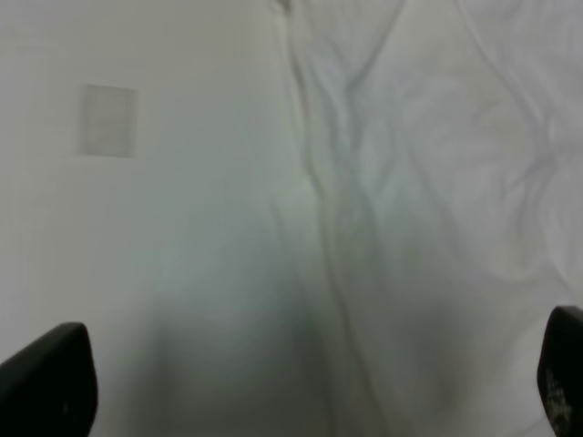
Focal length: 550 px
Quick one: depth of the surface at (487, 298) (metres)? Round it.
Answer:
About 0.29 m.
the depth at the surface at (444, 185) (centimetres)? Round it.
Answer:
Roughly 28 cm from the viewpoint.
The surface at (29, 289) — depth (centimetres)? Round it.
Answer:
Approximately 21 cm.
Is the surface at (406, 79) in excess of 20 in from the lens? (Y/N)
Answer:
N
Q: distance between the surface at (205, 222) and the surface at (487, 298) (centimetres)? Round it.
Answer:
Best guess: 15 cm.
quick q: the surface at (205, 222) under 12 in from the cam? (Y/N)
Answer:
Y
